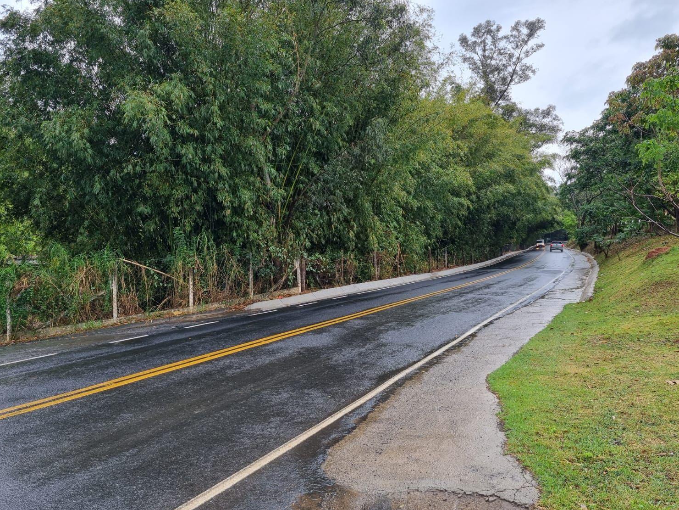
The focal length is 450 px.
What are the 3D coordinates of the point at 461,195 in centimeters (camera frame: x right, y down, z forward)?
(818, -400, 3000)

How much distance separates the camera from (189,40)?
11574mm

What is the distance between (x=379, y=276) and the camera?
2297 cm

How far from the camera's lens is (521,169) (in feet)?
113

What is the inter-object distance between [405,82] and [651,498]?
1697 cm

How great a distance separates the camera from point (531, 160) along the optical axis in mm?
38650

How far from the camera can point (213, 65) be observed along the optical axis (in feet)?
40.1

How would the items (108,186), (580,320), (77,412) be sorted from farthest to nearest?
(108,186), (580,320), (77,412)

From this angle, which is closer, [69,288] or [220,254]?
[69,288]

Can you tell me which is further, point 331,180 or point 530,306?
point 331,180

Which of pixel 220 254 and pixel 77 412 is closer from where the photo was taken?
pixel 77 412

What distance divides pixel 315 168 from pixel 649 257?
12.2 meters

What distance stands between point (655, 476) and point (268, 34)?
517 inches

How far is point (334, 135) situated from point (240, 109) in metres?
4.08

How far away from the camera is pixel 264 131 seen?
47.0 feet

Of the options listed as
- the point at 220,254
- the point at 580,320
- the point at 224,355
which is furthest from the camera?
the point at 220,254

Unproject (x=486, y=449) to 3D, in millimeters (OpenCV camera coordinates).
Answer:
(1307, 1726, 3980)

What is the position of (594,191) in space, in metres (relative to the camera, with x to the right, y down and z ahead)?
(14.55, -3.61, 25.42)

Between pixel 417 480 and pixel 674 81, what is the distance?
953 cm

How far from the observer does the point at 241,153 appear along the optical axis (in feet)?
42.9

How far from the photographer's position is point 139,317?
11.9 metres

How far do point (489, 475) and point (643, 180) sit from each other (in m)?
20.2

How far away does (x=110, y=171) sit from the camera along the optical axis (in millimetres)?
11713
